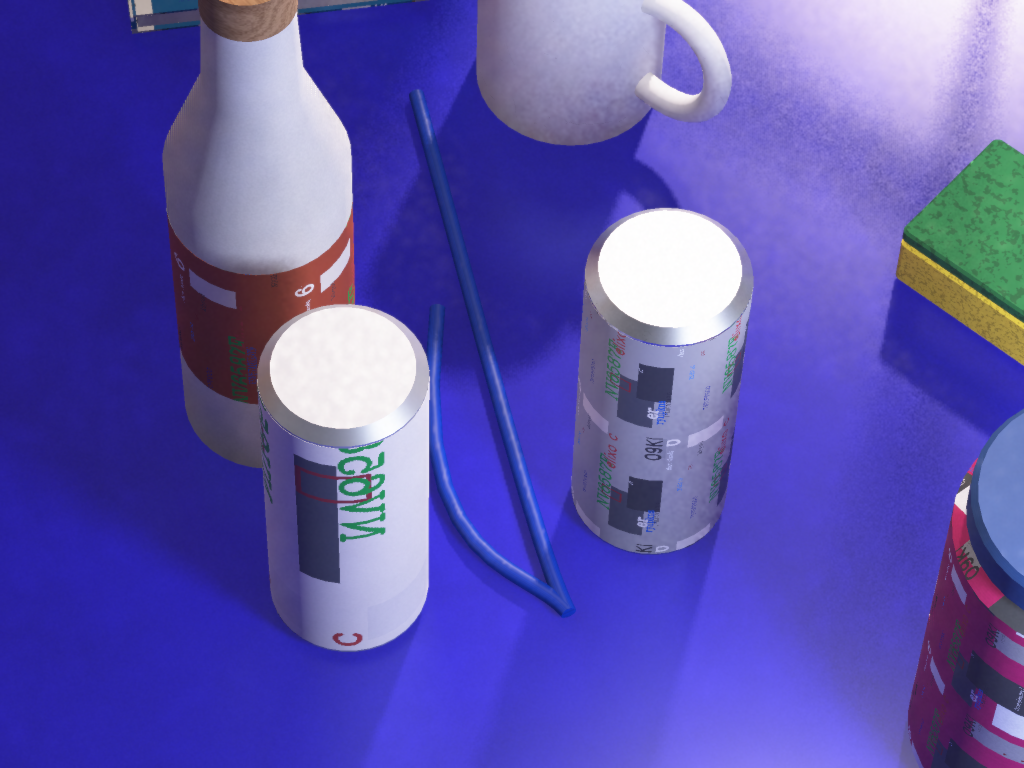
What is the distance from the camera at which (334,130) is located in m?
1.18

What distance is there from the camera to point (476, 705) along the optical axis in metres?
1.24

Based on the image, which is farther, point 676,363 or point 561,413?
point 561,413

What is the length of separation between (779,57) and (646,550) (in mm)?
226

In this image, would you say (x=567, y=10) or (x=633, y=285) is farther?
(x=567, y=10)

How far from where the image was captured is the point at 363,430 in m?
1.14

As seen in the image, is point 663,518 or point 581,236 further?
point 581,236

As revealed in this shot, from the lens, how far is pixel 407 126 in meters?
1.37

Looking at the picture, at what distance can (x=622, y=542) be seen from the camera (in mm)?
1264

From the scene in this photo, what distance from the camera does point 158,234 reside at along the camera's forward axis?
4.405ft

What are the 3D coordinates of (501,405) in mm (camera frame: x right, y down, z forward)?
(-4, 7, 1298)

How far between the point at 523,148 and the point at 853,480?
182 millimetres

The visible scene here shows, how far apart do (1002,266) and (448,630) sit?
0.23m

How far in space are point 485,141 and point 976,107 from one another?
0.18 metres

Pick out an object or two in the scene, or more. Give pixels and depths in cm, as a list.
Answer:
- bottle [251, 212]: 116.9 cm

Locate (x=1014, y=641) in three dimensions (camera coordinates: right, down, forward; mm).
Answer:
(150, 77, 1115)

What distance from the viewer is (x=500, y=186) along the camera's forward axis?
1.36 meters

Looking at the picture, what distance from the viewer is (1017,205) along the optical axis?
4.334 ft
